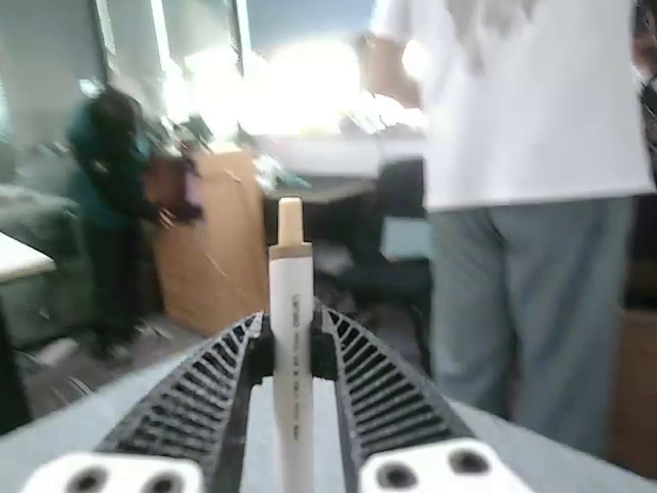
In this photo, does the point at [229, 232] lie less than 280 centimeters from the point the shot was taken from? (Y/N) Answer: Y
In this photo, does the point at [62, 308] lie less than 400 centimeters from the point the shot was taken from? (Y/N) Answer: Y
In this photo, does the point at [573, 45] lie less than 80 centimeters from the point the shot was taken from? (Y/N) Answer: Y
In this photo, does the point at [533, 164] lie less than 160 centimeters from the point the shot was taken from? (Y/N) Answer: Y
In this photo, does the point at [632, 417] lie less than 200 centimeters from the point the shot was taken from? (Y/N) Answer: Y
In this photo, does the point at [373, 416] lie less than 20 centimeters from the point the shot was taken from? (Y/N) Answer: Y
